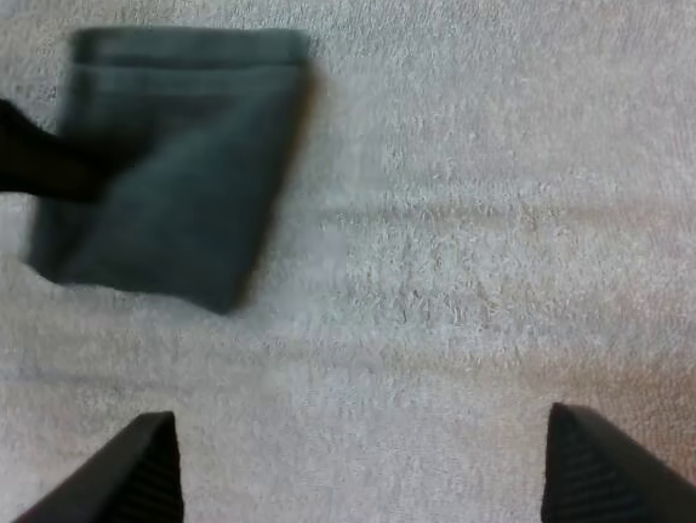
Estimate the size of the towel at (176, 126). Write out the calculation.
Actual span ≈ 14.7 cm
Endpoints: (142, 291), (196, 29)
Span in pixels = √((196 − 142)² + (291 − 29)²) = 268 px
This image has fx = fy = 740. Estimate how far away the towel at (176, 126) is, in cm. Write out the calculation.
Depth = focal length × actual span ÷ span in pixels = 740 × 14.7 ÷ 268 = 40.6 cm
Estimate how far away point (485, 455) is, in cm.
31.0
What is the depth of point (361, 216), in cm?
35.3
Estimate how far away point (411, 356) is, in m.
0.331
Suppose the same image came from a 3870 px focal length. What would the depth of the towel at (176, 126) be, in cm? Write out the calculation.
Depth = focal length × actual span ÷ span in pixels = 3870 × 14.7 ÷ 268 = 212.3 cm
